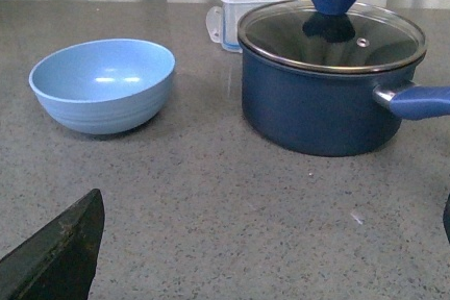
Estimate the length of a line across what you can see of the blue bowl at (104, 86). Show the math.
True size ~ 12.3 cm
Opposite edges: (31, 86), (171, 86)
Size in the image = 171 - 31 = 140 px
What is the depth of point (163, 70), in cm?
42.7
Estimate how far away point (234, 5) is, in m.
0.526
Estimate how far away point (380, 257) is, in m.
0.275
